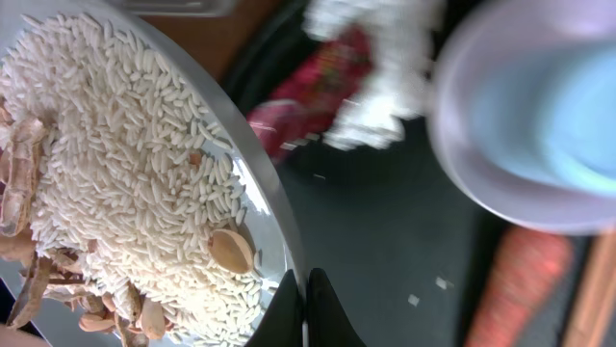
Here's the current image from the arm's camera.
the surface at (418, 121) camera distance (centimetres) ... 21
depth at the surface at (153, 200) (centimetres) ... 12
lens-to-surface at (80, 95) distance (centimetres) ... 11
